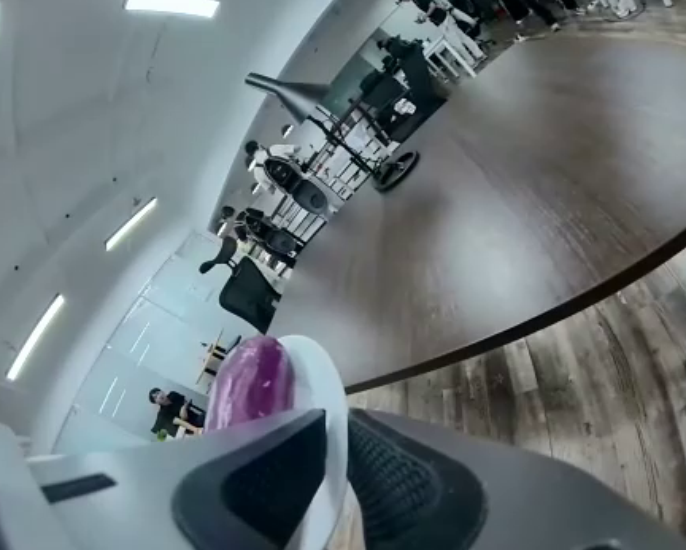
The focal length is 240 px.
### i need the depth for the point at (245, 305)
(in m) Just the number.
1.65

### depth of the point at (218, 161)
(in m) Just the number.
4.06

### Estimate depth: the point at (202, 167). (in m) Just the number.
4.11

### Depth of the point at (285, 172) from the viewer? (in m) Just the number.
2.56

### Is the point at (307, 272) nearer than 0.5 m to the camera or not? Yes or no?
no

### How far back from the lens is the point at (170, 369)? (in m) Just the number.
3.52

